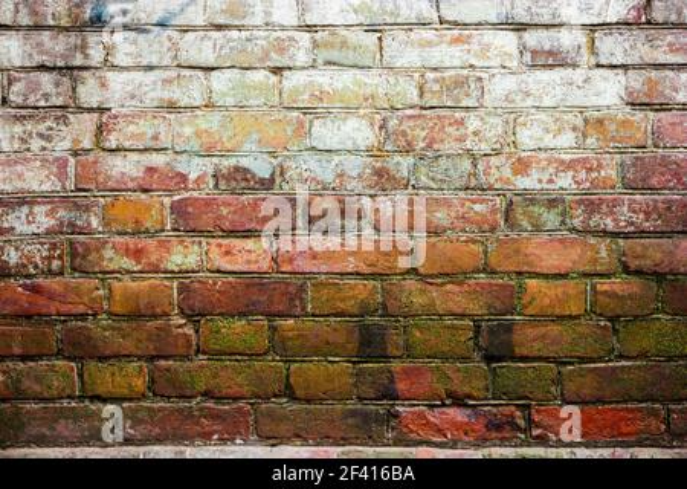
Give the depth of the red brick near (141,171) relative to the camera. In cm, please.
104.5 centimetres
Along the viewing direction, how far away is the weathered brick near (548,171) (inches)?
40.9 inches
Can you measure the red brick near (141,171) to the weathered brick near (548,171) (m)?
0.661 metres
